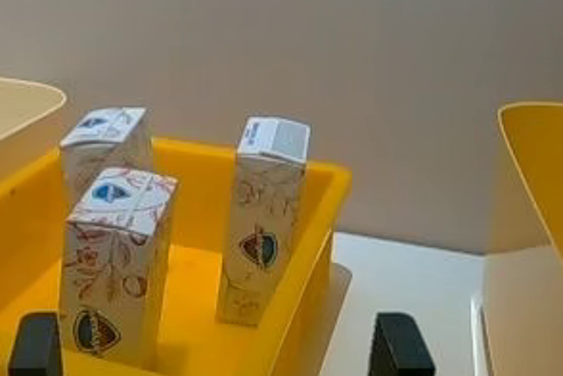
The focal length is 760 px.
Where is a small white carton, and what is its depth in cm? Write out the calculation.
Position in the image: (269, 181)
Edge pixels: (249, 325), (276, 119)
Span in pixels = √((276 − 249)² + (325 − 119)²) = 208 px
Actual span ≈ 11.1 cm
Distance = focal length × actual span / span in pixels = 760 × 11.1 / 208 = 40.6 cm
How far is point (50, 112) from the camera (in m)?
0.51
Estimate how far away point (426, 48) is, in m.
0.47
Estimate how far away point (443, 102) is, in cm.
47.7
